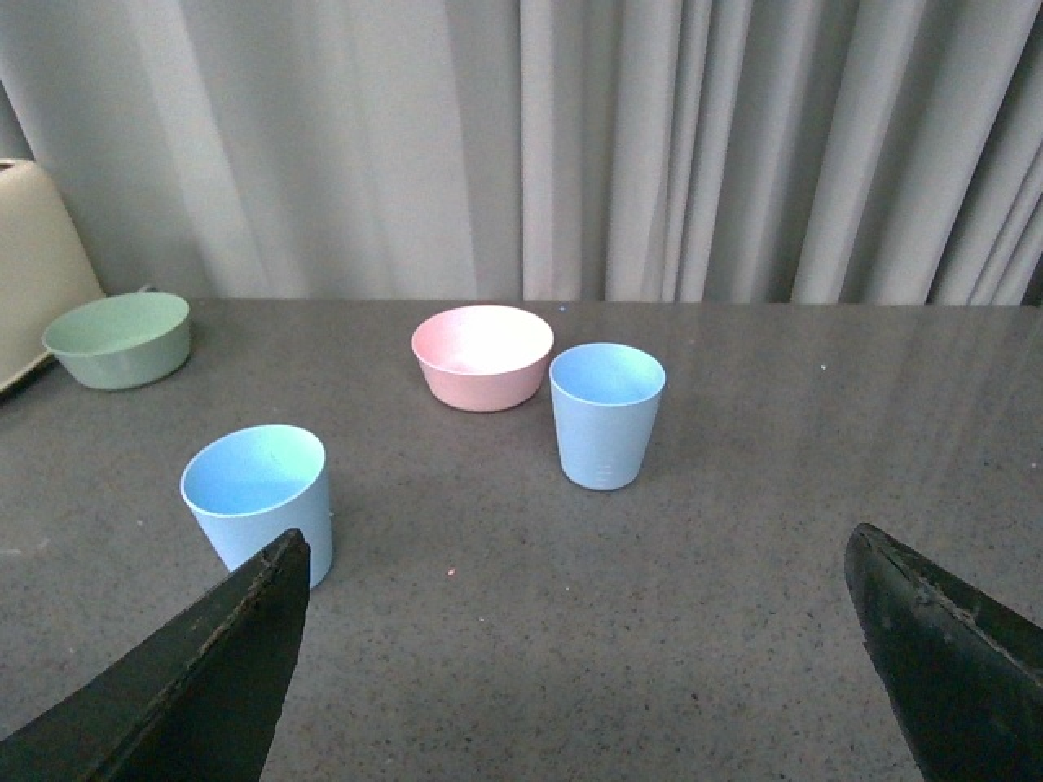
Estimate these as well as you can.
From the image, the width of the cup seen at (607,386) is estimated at 6.8 cm.
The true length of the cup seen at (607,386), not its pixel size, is 10.3 cm.
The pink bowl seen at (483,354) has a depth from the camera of 60.5 cm.
